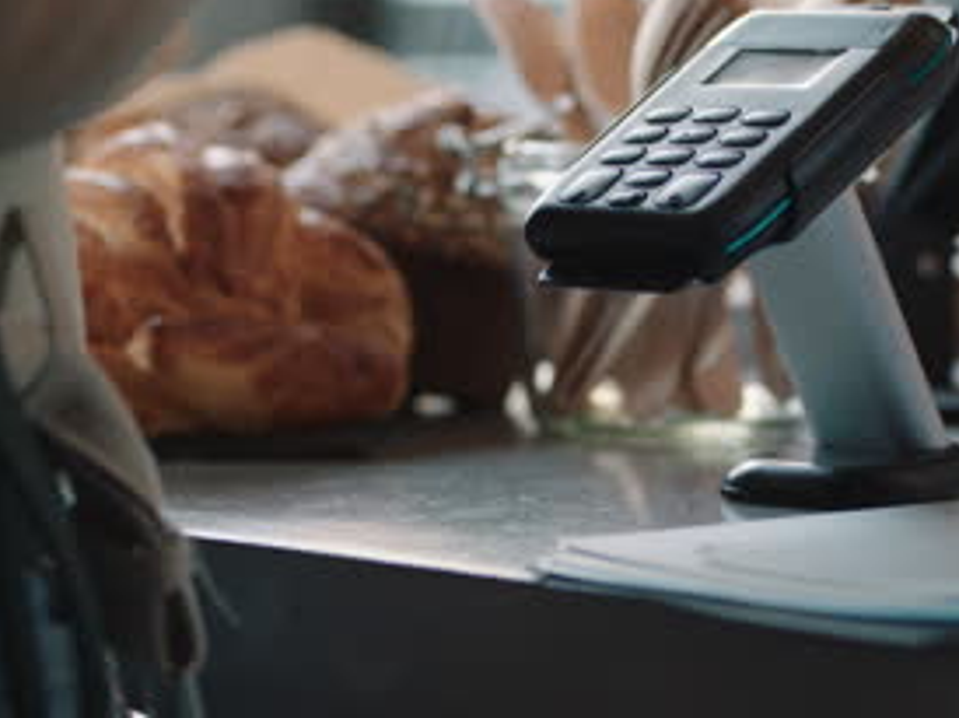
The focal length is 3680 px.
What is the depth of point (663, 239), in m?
1.196
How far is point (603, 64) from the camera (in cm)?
157.9
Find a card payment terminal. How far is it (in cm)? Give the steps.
Pixel: (789, 225)
Endpoints: (719, 36), (873, 502)
Apparent size = √((873 - 719)² + (502 - 36)²) = 491 px
Real size ≈ 16.9 cm
Depth = focal length · real size / apparent size = 3680 · 16.9 / 491 = 126.7 cm
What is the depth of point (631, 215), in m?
1.211
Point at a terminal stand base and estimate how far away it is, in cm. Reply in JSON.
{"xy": [859, 481], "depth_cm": 133.1}
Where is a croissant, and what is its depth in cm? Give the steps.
Pixel: (232, 292)
Endpoints: (68, 180), (397, 404)
Apparent size = √((397 - 68)² + (404 - 180)²) = 398 px
Real size ≈ 17.4 cm
Depth = focal length · real size / apparent size = 3680 · 17.4 / 398 = 160.9 cm
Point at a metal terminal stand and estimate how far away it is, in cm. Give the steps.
Pixel: (852, 380)
Endpoints: (813, 222), (880, 502)
Apparent size = √((880 - 813)² + (502 - 222)²) = 288 px
Real size ≈ 10.5 cm
Depth = focal length · real size / apparent size = 3680 · 10.5 / 288 = 134.2 cm
